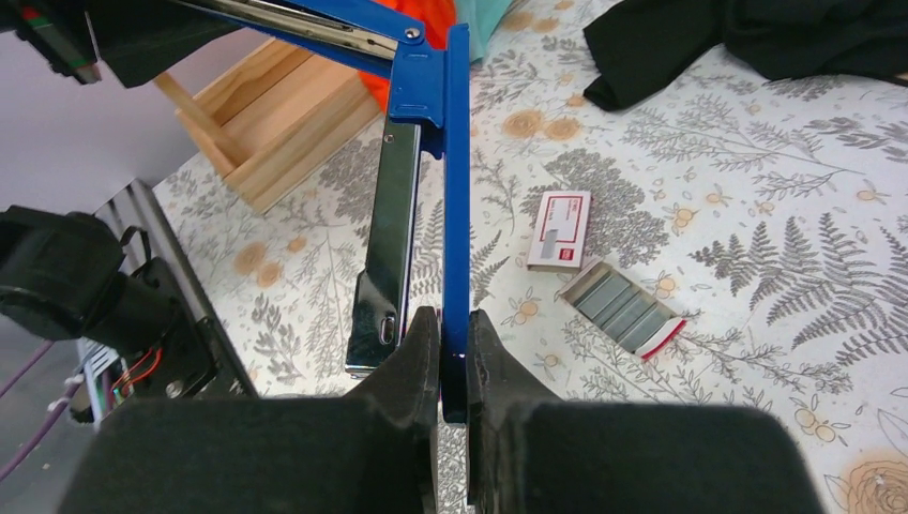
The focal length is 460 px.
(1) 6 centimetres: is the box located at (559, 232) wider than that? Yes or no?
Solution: no
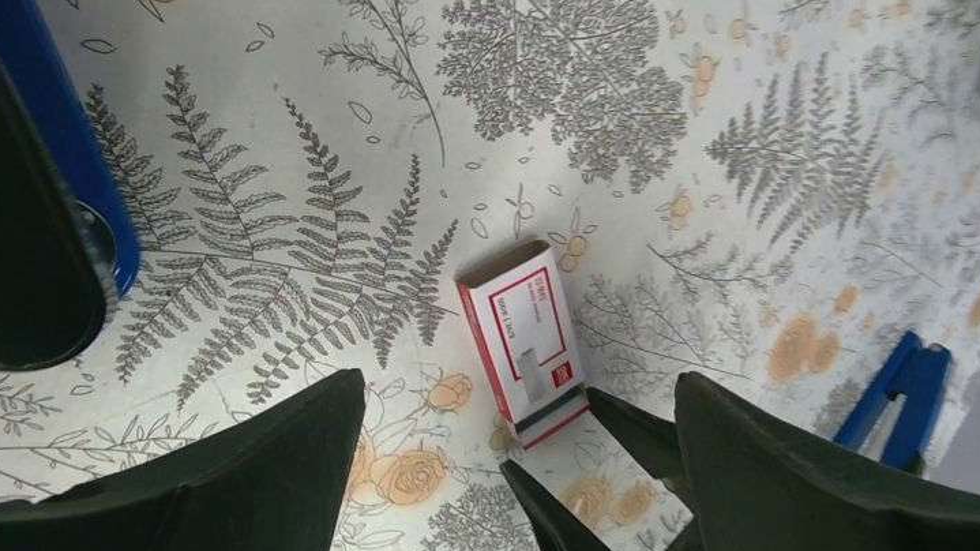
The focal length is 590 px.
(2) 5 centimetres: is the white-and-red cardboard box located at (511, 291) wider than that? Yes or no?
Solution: no
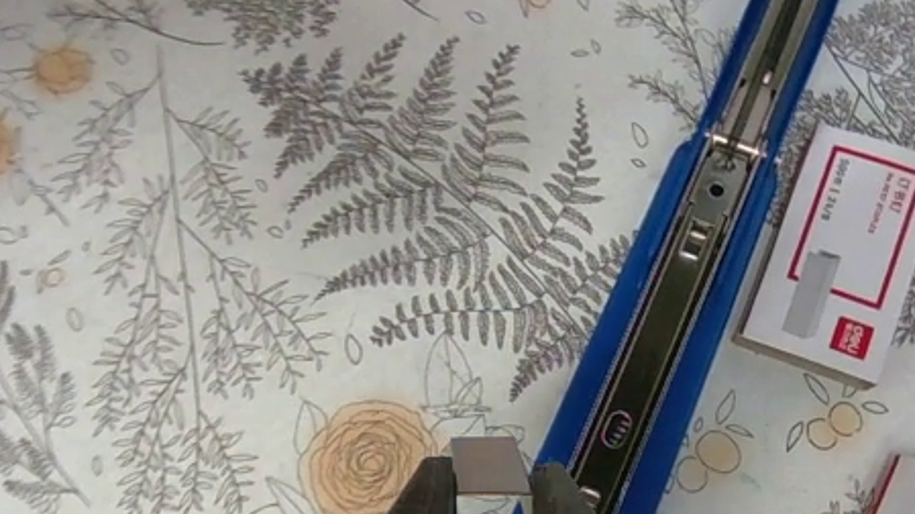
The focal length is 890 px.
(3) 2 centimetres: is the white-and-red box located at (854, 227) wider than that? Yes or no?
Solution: yes
